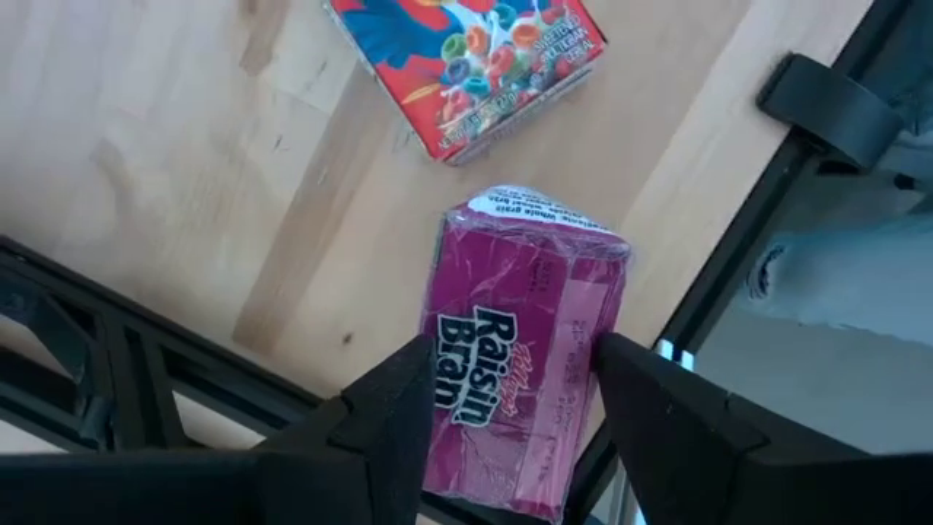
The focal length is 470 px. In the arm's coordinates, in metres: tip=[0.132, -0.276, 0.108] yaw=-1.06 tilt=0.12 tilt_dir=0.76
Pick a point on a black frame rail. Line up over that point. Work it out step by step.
Black frame rail: at (88, 336)
Spot straight below the gripper: (513, 350)
Offset right in the picture ≈ -0.182 m
Offset up in the picture ≈ -0.032 m, ignoring height (the point only appears above the landing spot because of the viewpoint)
Picture right, in the arm's axes = (cos(yaw), sin(yaw)) = (cos(-1.06), sin(-1.06)) = (0.489, -0.872)
Picture up, in the arm's axes = (-sin(yaw), cos(yaw)) = (0.872, 0.489)
Move = offset right * picture right + offset up * picture up = -0.182 * (0.489, -0.872) + (-0.032) * (0.872, 0.489) = (-0.117, 0.143) m
Target = tip + move = (0.132, -0.276) + (-0.117, 0.143) = (0.015, -0.133) m
Distance to move = sqrt((-0.117)^2 + 0.143^2) = 0.185 m
Lined up before moving (within 0.02 m)? 0.185 >= 0.02, so no
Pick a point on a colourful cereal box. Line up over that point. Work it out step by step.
Colourful cereal box: at (467, 60)
Spot straight below the gripper: (513, 350)
Offset right in the picture ≈ -0.013 m
Offset up in the picture ≈ 0.077 m
Picture right, in the arm's axes = (cos(yaw), sin(yaw)) = (cos(-1.06), sin(-1.06)) = (0.489, -0.872)
Picture up, in the arm's axes = (-sin(yaw), cos(yaw)) = (0.872, 0.489)
Move = offset right * picture right + offset up * picture up = -0.013 * (0.489, -0.872) + 0.077 * (0.872, 0.489) = (0.061, 0.049) m
Target = tip + move = (0.132, -0.276) + (0.061, 0.049) = (0.193, -0.227) m
Distance to move = sqrt(0.061^2 + 0.049^2) = 0.078 m
Lined up before moving (within 0.02 m)? 0.078 >= 0.02, so no
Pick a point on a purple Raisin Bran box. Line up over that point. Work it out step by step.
Purple Raisin Bran box: at (528, 277)
Spot straight below the gripper: (513, 350)
Offset right in the picture ≈ 0.003 m
Offset up in the picture ≈ 0.019 m
Picture right, in the arm's axes = (cos(yaw), sin(yaw)) = (cos(-1.06), sin(-1.06)) = (0.489, -0.872)
Picture up, in the arm's axes = (-sin(yaw), cos(yaw)) = (0.872, 0.489)
Move = offset right * picture right + offset up * picture up = 0.003 * (0.489, -0.872) + 0.019 * (0.872, 0.489) = (0.018, 0.007) m
Target = tip + move = (0.132, -0.276) + (0.018, 0.007) = (0.150, -0.269) m
Distance to move = sqrt(0.018^2 + 0.007^2) = 0.019 m
Lined up before moving (within 0.02 m)? 0.019 < 0.02, so yes
